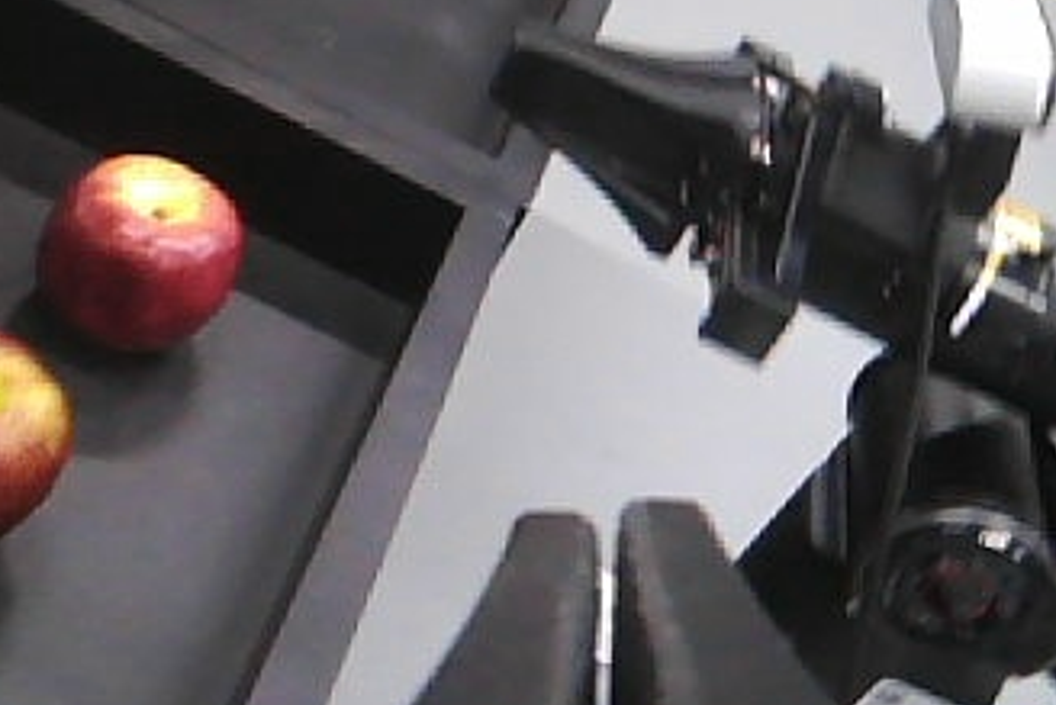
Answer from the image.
**Question:** How much jaw opening does the red apple at (x=143, y=243) require? Round it.
**Answer:** 8cm

